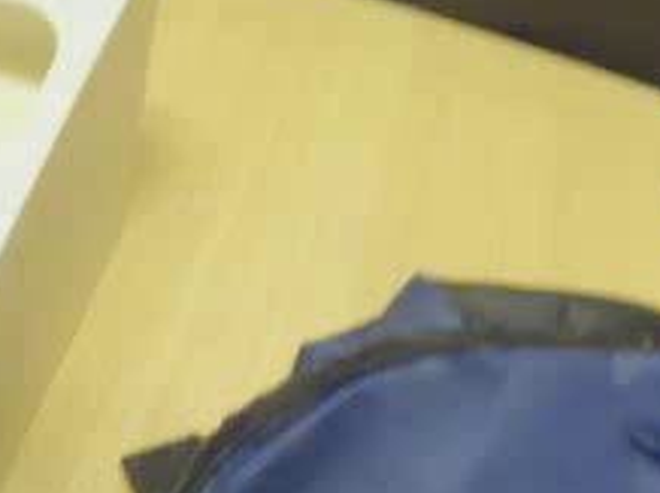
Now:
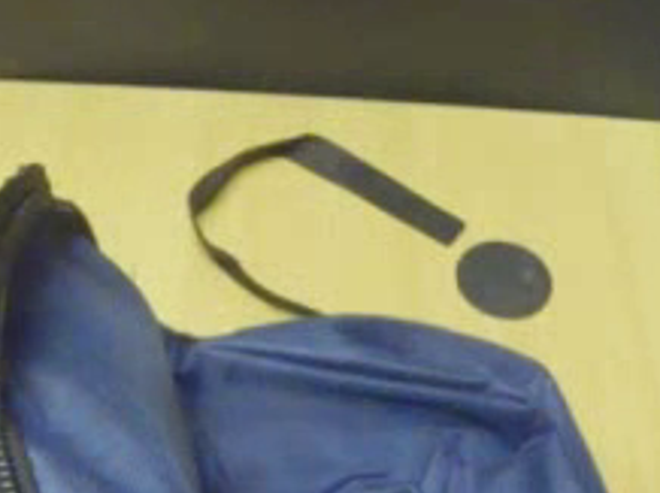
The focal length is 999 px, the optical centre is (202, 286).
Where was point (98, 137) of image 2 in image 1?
[586, 114]
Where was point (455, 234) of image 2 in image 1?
out of view
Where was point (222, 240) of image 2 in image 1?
out of view
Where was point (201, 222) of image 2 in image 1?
out of view
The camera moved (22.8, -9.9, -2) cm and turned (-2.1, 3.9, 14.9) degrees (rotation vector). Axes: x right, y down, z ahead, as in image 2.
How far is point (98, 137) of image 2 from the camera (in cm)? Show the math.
Match in image 1: (586, 114)
Lens distortion: too large to triangulate
Depth by eye: about 63.0 cm
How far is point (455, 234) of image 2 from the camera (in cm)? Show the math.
Match in image 1: out of view, so can't triangulate
Depth by eye: about 57.0 cm
